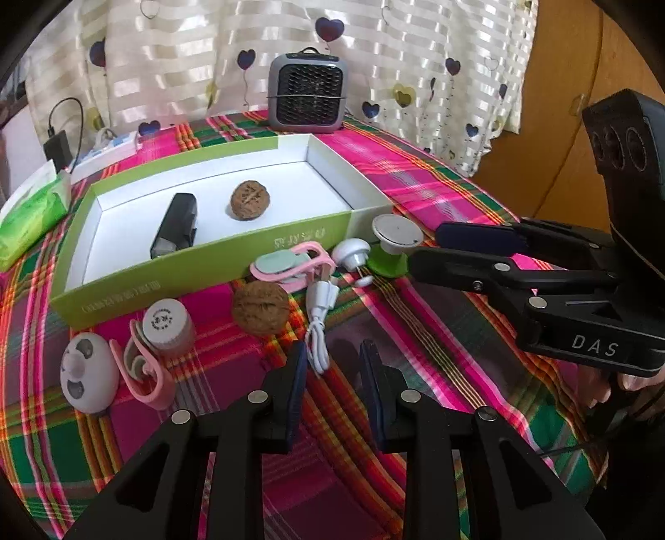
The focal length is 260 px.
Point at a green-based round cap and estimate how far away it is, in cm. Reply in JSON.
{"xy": [393, 245], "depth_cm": 14.7}
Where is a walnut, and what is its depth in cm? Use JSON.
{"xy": [250, 200], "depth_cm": 17.4}
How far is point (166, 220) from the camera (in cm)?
13.9
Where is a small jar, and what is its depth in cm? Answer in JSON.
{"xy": [166, 326], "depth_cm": 10.6}
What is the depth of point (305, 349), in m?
0.11
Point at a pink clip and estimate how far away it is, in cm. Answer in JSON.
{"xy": [291, 266], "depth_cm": 13.9}
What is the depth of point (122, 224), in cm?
16.8
